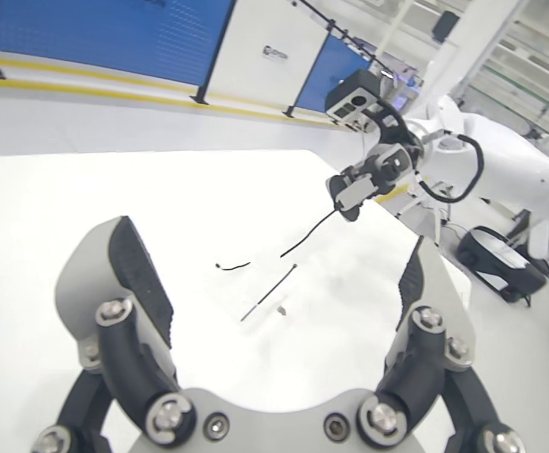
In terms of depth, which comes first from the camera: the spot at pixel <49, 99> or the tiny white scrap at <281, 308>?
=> The tiny white scrap at <281, 308>
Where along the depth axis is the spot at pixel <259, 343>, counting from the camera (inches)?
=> 12.2 in
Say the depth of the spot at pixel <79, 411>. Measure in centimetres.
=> 7.3 cm
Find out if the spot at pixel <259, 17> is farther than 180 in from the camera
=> No
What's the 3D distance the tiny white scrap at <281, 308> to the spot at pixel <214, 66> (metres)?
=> 2.565 m
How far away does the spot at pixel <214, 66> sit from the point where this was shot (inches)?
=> 94.8 in
